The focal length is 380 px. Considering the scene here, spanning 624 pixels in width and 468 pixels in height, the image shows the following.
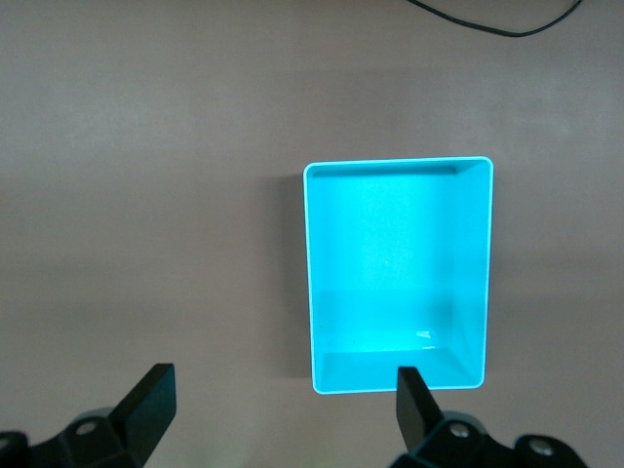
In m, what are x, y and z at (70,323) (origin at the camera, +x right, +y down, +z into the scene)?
(-0.404, 0.145, 0.619)

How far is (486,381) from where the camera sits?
2.082ft

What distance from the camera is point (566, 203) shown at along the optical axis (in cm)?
58.0

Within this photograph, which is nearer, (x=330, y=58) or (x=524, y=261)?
(x=330, y=58)

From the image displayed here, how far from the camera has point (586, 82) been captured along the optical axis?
1.800 feet

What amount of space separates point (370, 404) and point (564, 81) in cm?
59.0

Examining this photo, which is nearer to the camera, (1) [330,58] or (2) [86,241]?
(1) [330,58]

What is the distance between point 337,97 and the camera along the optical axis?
1.819ft

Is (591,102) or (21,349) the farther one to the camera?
(21,349)

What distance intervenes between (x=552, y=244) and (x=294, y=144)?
433 millimetres

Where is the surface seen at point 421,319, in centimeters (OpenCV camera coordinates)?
(17.6, 13.7, 61.7)

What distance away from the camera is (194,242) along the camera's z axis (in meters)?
0.594

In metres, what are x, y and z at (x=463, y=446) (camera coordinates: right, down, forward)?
(0.039, 0.055, 0.097)

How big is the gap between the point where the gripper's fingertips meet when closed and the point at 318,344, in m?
0.432

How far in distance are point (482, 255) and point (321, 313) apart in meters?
0.261

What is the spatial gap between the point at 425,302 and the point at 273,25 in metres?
0.480

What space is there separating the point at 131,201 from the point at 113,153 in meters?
0.076

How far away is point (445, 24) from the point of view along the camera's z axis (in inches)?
21.08

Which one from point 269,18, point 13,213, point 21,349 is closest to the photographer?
point 269,18

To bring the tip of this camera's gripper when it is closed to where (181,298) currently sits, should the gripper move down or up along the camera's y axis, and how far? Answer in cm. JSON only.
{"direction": "down", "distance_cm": 4.3}

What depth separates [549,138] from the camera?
563mm

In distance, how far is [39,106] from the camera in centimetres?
55.7

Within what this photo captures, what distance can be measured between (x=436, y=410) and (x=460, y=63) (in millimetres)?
555

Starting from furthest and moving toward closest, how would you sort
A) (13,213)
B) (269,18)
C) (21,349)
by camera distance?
1. (21,349)
2. (13,213)
3. (269,18)

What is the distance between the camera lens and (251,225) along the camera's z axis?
0.589m

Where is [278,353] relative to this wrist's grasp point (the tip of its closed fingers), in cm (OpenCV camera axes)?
(-4.9, 13.6, 46.4)

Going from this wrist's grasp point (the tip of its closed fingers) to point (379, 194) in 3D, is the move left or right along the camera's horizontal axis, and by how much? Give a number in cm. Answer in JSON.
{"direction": "right", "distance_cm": 11.1}
